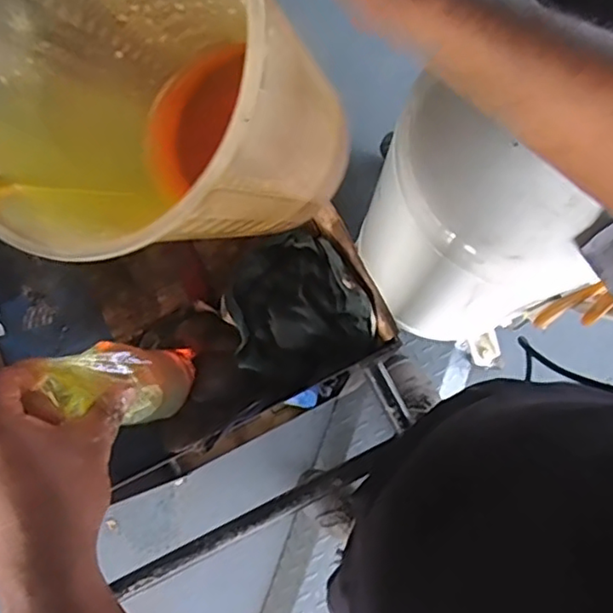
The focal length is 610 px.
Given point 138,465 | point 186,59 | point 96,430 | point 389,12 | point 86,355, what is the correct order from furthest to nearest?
point 138,465
point 186,59
point 86,355
point 96,430
point 389,12

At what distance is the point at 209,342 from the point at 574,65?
1.367ft

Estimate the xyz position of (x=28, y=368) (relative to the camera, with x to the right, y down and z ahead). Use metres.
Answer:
(-0.180, 0.040, 0.393)

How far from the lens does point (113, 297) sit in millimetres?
652

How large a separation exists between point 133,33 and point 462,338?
1048mm

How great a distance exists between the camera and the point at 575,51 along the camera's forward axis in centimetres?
32.6

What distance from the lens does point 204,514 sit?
139.7 centimetres

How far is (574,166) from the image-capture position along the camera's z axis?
1.168 feet

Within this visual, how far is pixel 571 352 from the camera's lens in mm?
1476

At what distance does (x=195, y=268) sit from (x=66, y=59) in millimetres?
271

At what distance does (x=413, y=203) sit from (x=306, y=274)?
0.866ft

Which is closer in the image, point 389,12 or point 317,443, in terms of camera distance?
point 389,12

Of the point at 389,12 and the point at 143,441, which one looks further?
the point at 143,441

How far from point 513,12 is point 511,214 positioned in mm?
465

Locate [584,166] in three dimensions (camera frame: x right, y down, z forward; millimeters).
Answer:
(159, -80, 351)

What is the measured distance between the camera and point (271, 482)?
1410 mm

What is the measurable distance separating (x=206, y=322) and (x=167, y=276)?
7.3cm

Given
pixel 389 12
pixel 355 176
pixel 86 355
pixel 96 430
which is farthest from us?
pixel 355 176

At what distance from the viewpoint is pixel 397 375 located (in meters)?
1.347

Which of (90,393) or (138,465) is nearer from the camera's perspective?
(90,393)

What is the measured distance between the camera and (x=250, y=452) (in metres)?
1.429

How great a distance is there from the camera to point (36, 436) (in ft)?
1.124

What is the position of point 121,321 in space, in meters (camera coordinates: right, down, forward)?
(-0.196, 0.016, 0.643)
